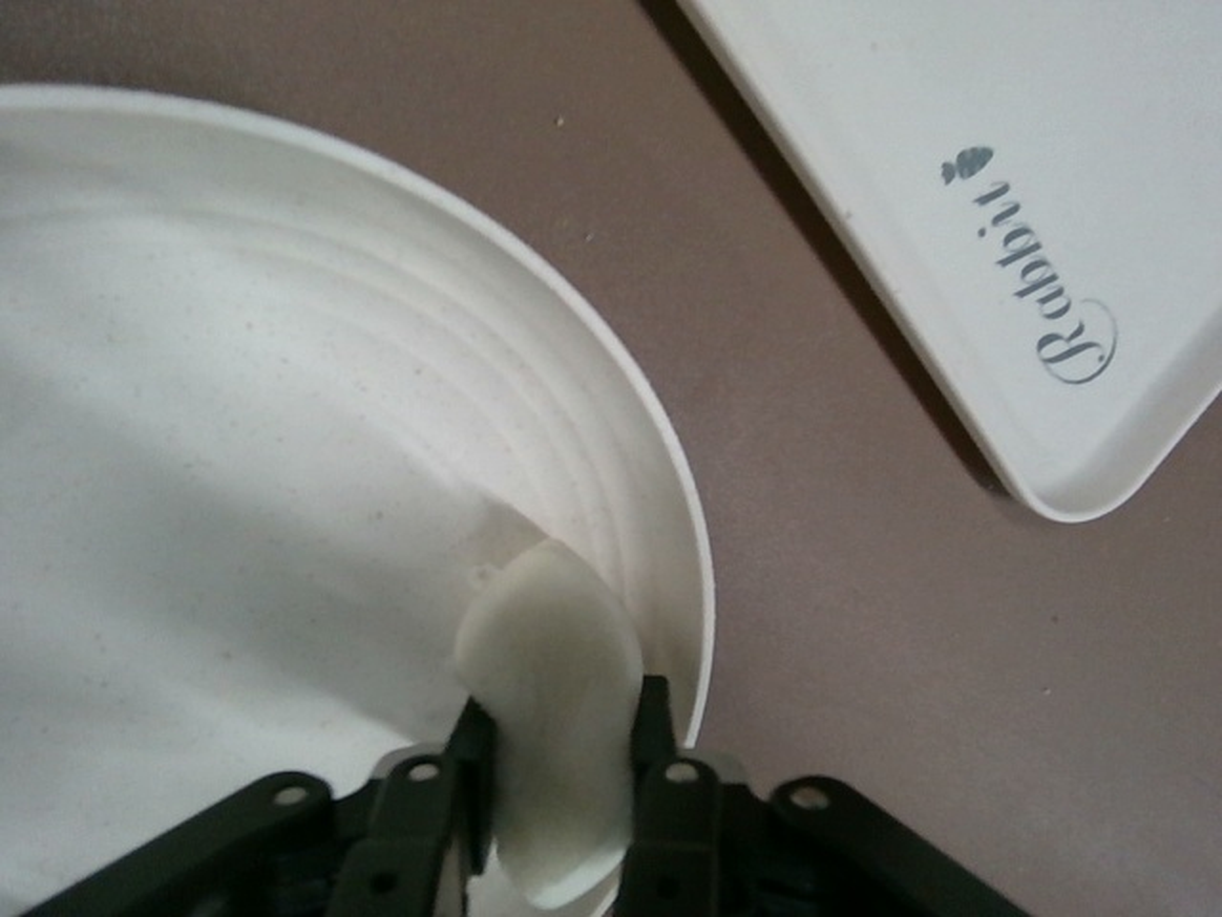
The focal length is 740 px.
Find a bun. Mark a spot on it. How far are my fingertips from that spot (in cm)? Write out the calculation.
Where the fingertips would meet: pixel (570, 746), depth ≈ 16.4 cm
Bun: pixel (550, 725), depth ≈ 13.7 cm
Forward = object depth - fingertip depth = 13.7 - 16.4 = -2.7 cm
Right of the fingertips ≈ -0.2 cm
Down from the fingertips ≈ -1.4 cm
Straight-line distance = sqrt(forward^2 + right^2 + down^2) = sqrt((-2.7)^2 + (-0.2)^2 + (-1.4)^2) = 3.0 cm
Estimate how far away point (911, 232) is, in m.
0.187
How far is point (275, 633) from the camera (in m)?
0.152
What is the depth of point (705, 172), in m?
0.167
